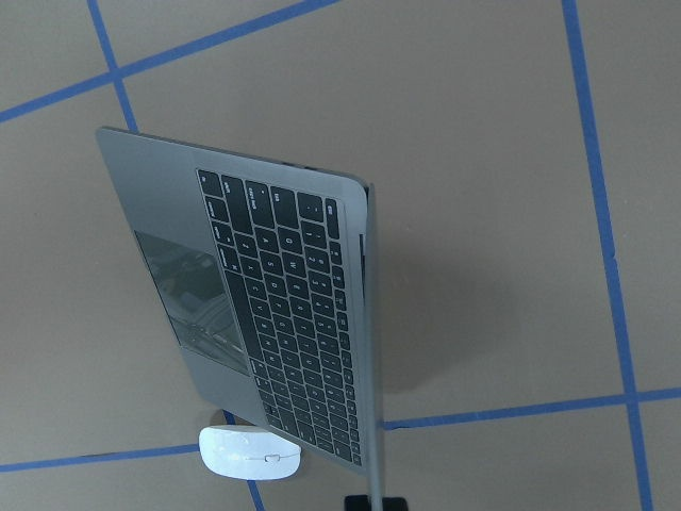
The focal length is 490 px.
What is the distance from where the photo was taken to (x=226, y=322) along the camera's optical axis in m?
0.37

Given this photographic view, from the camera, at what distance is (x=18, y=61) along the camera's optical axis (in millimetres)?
495

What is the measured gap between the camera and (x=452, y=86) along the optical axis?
41.1 cm

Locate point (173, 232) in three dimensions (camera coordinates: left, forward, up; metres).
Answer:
(0.112, 0.332, 0.017)

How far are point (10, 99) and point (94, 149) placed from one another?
10.8cm

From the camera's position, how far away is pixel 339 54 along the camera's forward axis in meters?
0.43

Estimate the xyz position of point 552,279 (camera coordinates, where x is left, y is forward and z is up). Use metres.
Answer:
(-0.185, 0.432, -0.019)

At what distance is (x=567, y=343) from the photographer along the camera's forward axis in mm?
442

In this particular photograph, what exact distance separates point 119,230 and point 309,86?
24.9 cm

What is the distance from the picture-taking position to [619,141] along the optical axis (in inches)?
15.48

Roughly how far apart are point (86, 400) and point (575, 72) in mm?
610

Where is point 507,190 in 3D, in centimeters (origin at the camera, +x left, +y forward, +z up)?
(-14.2, 42.2, 5.8)

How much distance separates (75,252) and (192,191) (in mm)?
310

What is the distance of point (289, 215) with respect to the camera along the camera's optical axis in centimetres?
27.4

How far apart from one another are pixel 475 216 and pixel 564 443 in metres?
0.23

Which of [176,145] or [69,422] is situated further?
[69,422]

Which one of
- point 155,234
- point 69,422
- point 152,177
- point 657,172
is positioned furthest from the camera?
point 69,422

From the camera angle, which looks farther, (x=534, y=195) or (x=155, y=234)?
(x=534, y=195)

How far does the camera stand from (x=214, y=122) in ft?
1.53

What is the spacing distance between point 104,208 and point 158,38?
0.585ft

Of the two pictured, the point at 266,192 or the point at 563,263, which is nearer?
the point at 266,192

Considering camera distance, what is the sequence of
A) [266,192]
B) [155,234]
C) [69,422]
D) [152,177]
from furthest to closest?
1. [69,422]
2. [155,234]
3. [152,177]
4. [266,192]

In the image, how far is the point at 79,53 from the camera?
1.569 feet
